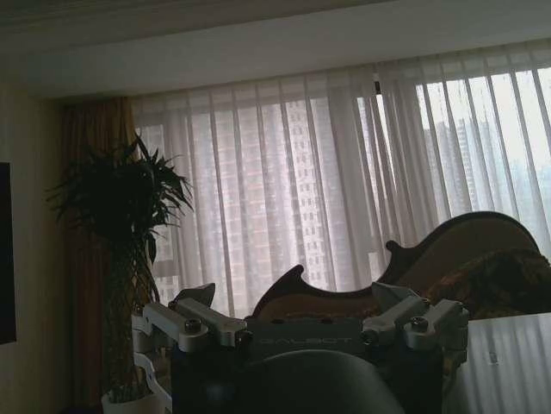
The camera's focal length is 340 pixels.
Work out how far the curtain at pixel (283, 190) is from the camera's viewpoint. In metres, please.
I'd say 2.612 m.
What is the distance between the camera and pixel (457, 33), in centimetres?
Somewhere near 222.3 cm.
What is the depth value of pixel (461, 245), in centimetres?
The camera is 188.1 cm from pixel (461, 245).
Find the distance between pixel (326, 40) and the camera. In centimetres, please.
I'd say 213.3 cm.
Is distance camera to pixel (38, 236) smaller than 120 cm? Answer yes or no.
No
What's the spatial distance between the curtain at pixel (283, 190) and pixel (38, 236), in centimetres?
approx 172.3 cm
